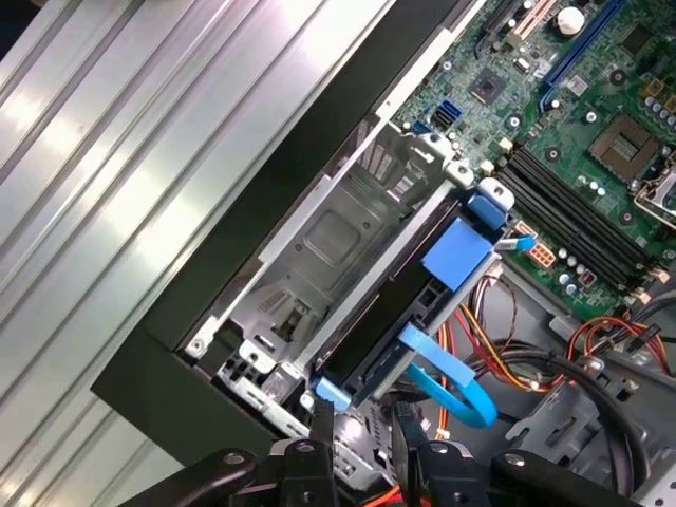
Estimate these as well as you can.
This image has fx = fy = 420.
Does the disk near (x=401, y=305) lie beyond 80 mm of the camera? yep
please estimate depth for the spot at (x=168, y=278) around 346 mm
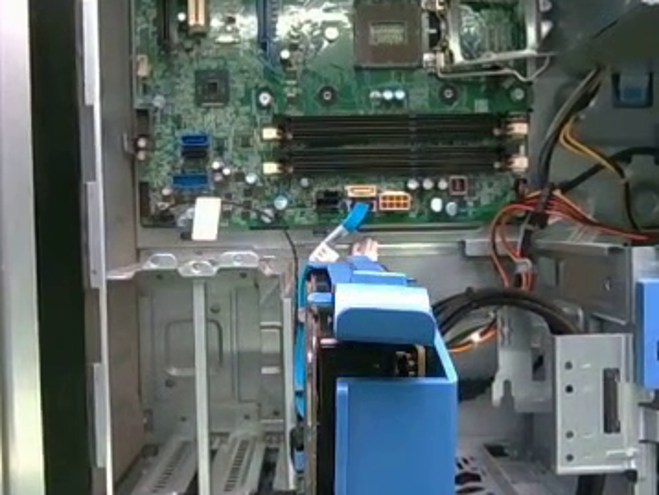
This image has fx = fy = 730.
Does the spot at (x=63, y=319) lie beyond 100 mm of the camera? yep
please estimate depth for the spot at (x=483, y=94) around 454 mm
